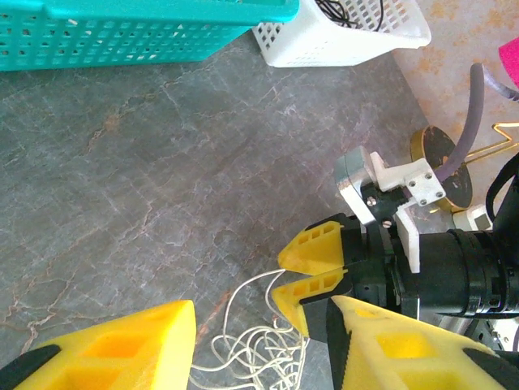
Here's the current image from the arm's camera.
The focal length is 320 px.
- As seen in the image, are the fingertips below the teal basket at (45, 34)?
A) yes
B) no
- A
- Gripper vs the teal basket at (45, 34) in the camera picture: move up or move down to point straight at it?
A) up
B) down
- A
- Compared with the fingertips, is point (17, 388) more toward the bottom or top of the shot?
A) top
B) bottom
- B
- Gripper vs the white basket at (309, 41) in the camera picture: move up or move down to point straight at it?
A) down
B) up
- B
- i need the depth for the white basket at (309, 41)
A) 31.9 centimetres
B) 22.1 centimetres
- A
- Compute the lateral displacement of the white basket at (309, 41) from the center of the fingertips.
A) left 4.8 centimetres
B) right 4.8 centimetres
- B
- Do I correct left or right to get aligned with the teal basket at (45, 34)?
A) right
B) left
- B
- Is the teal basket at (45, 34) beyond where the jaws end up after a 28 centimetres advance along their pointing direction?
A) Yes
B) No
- B
